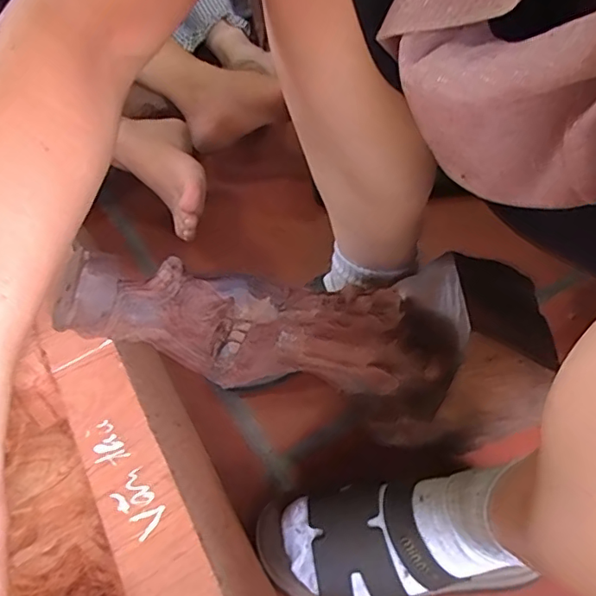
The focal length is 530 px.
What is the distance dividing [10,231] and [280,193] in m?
0.54

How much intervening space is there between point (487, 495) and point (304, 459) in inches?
7.90

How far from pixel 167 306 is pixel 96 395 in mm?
63

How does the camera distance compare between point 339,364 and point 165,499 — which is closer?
point 165,499

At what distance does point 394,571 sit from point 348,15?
1.198 feet

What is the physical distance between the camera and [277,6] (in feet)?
0.89

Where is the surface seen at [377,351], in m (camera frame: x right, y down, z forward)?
(0.057, 0.038, 0.375)

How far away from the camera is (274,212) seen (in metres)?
0.73

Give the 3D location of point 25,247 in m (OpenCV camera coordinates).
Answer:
(-0.119, -0.022, 0.231)

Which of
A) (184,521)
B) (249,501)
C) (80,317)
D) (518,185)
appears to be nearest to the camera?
(518,185)

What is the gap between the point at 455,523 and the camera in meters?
0.36

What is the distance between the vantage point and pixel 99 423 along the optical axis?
286mm

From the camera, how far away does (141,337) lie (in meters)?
0.32

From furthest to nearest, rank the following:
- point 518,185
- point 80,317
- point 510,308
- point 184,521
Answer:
point 510,308, point 80,317, point 184,521, point 518,185

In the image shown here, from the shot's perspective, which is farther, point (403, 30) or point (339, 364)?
point (339, 364)

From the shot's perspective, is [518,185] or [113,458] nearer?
[518,185]

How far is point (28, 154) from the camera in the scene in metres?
0.24

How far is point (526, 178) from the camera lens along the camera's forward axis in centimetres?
19.8

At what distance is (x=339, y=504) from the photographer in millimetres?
415

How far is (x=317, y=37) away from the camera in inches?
10.42

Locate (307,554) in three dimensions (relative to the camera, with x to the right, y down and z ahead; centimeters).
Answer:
(0.7, 19.6, 40.2)

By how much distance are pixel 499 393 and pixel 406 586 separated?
0.16 metres

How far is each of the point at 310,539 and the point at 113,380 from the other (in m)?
0.21
